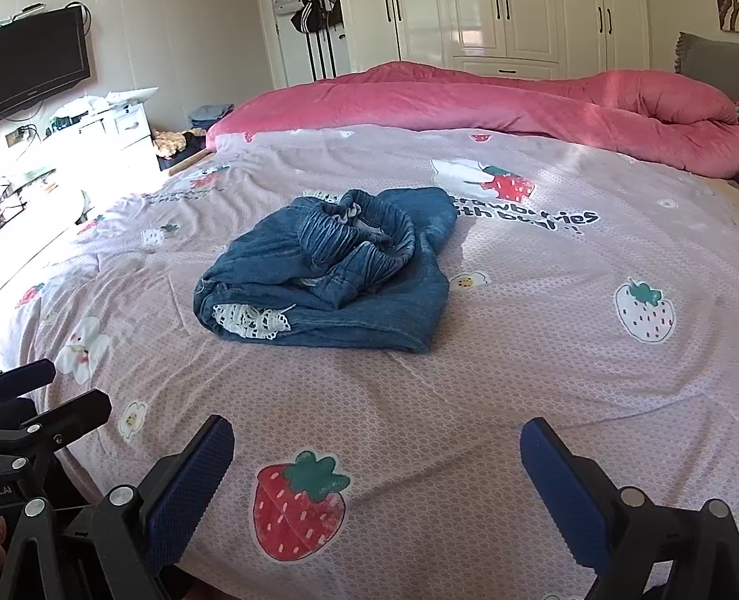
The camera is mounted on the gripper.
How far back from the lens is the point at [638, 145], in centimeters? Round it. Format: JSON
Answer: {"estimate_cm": 57}
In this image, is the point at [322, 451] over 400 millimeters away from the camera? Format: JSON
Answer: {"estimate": false}
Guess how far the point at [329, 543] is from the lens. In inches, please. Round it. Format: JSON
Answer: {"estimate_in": 6}
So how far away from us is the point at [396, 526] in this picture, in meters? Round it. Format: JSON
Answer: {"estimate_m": 0.14}
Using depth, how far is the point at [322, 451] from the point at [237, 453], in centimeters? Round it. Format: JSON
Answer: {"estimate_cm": 5}
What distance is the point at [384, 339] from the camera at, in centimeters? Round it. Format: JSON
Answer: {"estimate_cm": 22}
